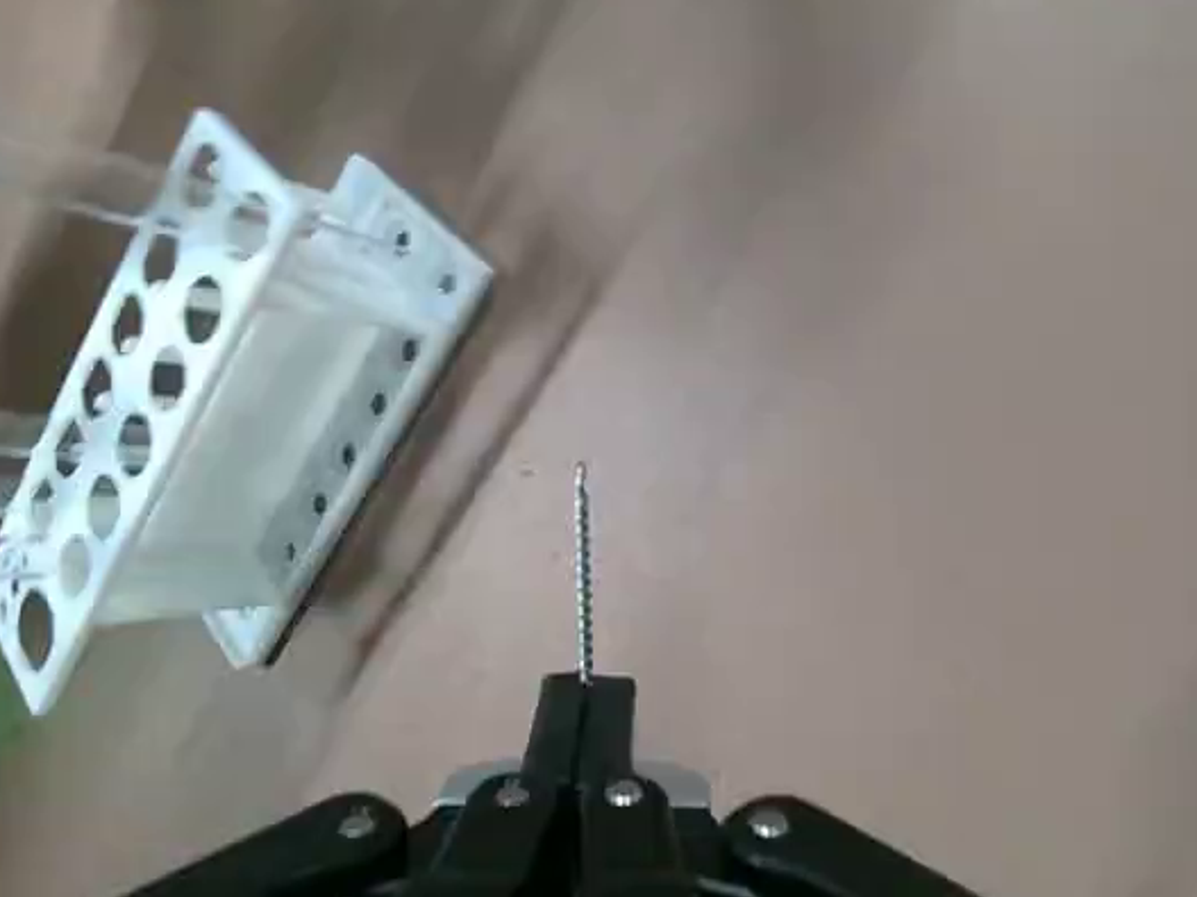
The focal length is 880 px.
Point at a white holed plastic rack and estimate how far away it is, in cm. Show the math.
Position in the image: (271, 337)
Edge pixels: (35, 711), (367, 161)
Span in pixels = √((367 - 35)² + (711 - 161)²) = 642 px
True span ≈ 25.1 cm
Depth = focal length · true span / span in pixels = 880 · 25.1 / 642 = 34.4 cm
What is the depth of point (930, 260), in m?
0.261
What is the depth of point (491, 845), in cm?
9.7
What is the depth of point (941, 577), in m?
0.253
